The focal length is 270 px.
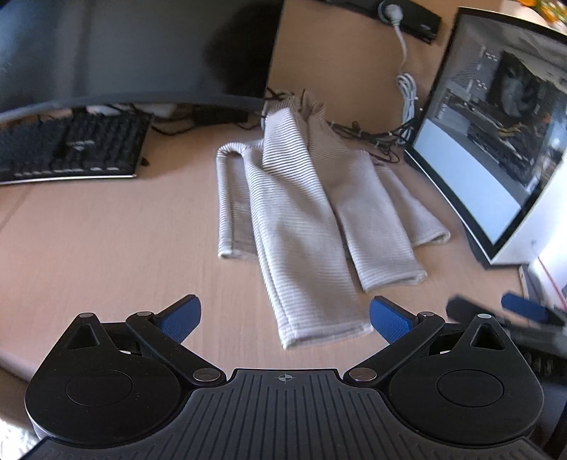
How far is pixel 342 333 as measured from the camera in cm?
21.3

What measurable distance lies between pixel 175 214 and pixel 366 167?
290 mm

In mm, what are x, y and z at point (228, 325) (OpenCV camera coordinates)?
(-52, 75, 202)

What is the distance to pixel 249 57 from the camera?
28.9cm

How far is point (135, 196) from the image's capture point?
0.928ft

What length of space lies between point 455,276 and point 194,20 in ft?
1.61

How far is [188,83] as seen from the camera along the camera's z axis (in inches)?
11.64

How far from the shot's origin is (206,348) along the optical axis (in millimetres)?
183

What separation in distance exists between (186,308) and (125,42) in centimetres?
36.5

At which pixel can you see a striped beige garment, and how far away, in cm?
(312, 226), 27.3 cm

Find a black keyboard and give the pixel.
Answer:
(67, 152)

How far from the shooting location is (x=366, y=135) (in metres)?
0.56

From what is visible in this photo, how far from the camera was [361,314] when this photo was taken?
226mm

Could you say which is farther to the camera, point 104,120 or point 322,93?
point 322,93

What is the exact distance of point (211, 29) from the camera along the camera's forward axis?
0.25m

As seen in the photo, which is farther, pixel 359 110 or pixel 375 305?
pixel 359 110

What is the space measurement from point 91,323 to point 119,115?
378mm

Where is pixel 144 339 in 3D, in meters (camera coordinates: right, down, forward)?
(-0.049, 0.035, 0.072)

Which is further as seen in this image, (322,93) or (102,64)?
(322,93)

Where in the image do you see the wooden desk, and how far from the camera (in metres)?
(106,240), 0.228 metres
